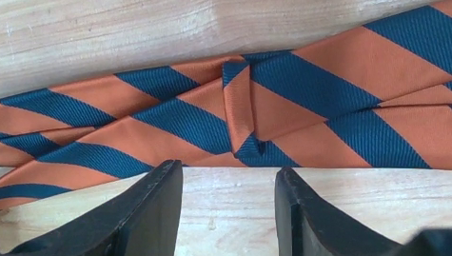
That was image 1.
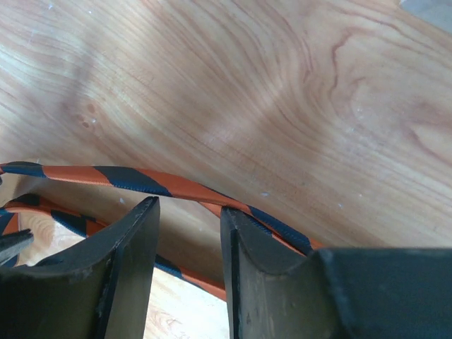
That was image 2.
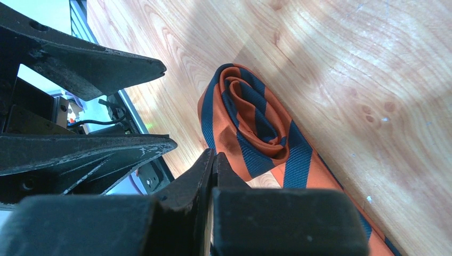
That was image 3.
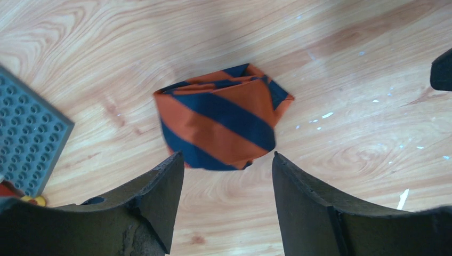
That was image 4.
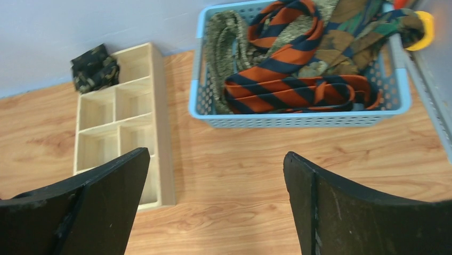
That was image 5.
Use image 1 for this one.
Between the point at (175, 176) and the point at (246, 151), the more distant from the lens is the point at (246, 151).
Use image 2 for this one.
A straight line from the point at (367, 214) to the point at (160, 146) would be 10.8 centimeters long.
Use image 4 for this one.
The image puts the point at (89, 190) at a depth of 28.2 centimeters.
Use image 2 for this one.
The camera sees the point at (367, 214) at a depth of 14.6 centimeters.
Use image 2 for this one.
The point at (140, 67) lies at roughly 15.1 centimeters from the camera.
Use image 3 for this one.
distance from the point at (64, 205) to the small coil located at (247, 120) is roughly 12.7 centimeters
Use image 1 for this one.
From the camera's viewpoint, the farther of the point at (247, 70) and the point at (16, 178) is the point at (16, 178).
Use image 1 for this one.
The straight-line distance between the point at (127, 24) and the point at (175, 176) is 9.7 centimeters.
